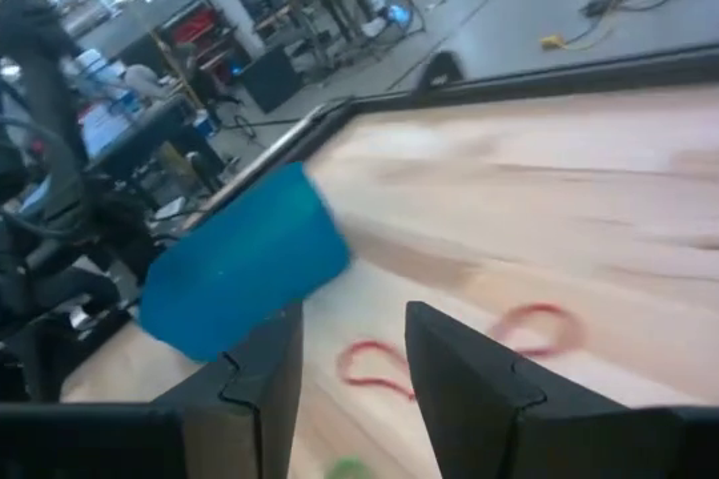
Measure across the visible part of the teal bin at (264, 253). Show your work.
Real size ≈ 17.5 cm
Opposite edges: (149, 332), (325, 208)
Apparent size = √((325 - 149)² + (332 - 208)²) = 215 px
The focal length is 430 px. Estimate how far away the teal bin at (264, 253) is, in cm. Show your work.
Distance = focal length × real size / apparent size = 430 × 17.5 / 215 = 35.0 cm
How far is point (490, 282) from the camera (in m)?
0.270
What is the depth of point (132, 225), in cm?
53.0
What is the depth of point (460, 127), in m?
0.443
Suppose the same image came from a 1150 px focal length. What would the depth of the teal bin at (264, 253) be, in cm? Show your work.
Distance = focal length × real size / apparent size = 1150 × 17.5 / 215 = 93.6 cm
